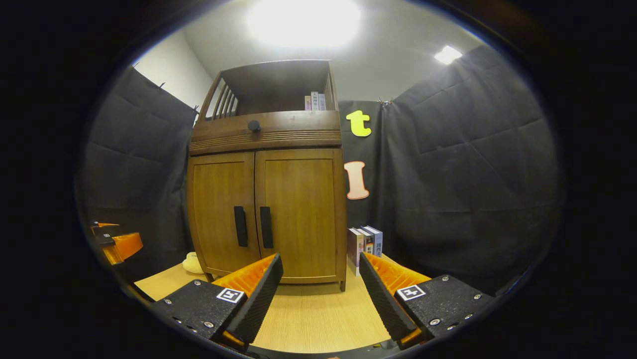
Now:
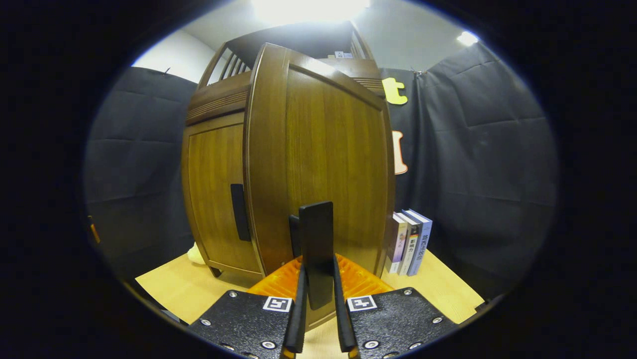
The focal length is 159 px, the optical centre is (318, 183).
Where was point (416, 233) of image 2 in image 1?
[370, 242]
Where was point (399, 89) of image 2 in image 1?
[364, 122]
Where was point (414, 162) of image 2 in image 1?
[375, 187]
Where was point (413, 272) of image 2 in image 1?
hidden
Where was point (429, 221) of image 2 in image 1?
[379, 232]
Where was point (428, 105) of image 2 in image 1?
[389, 135]
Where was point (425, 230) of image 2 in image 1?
[378, 239]
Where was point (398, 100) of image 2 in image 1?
[363, 132]
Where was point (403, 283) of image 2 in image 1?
hidden
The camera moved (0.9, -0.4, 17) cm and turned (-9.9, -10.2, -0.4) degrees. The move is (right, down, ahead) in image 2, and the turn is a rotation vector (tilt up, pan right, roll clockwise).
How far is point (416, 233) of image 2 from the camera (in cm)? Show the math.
Match in image 1: (370, 242)
Lens distortion: too large to triangulate
Estimated depth ≈ 42.4 cm
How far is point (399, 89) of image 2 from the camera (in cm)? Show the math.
Match in image 1: (364, 122)
Lens distortion: too large to triangulate
Estimated depth ≈ 93.1 cm
